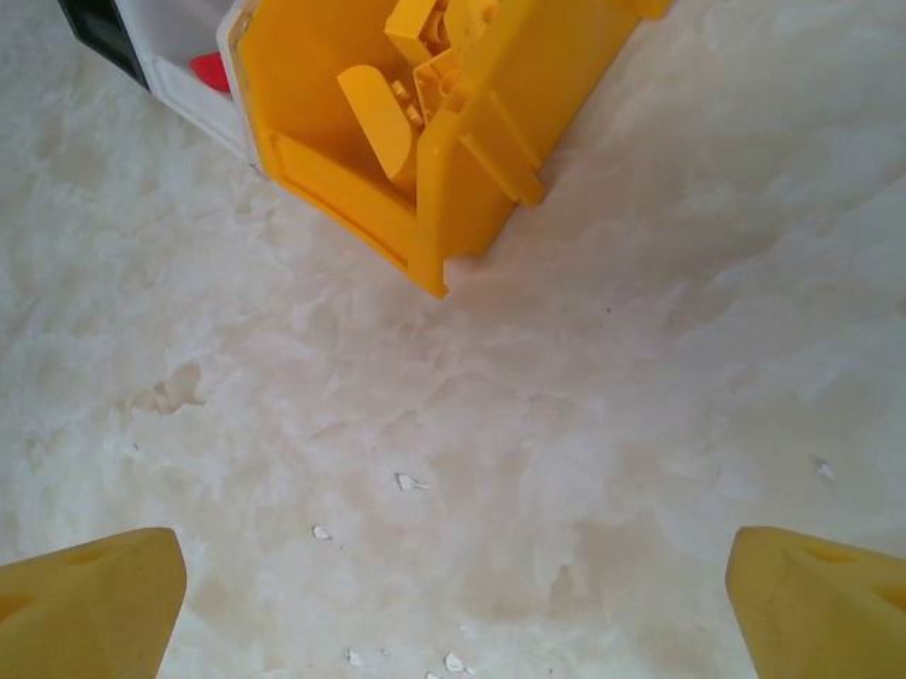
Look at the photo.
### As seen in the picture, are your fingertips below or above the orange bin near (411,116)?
Below.

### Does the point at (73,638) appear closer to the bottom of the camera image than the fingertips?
Yes.

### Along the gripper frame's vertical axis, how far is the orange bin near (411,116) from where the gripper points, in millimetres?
57 mm up.

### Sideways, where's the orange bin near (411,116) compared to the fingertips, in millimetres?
18 mm to the left.

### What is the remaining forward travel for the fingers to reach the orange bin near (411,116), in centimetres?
18.6 cm.

